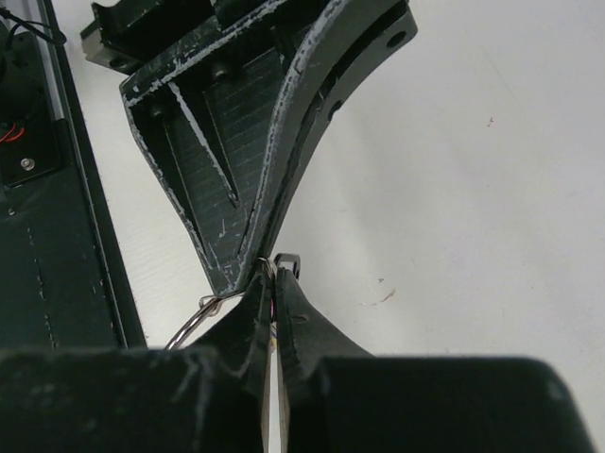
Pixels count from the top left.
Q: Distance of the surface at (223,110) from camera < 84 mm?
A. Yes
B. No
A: B
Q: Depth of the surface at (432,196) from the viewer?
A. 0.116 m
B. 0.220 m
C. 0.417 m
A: C
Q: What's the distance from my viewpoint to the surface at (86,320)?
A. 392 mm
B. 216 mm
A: A
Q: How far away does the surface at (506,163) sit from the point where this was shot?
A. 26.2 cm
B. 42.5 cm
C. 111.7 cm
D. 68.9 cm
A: B
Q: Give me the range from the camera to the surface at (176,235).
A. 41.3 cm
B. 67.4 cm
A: A
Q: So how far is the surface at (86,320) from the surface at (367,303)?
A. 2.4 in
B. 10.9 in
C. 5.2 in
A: B
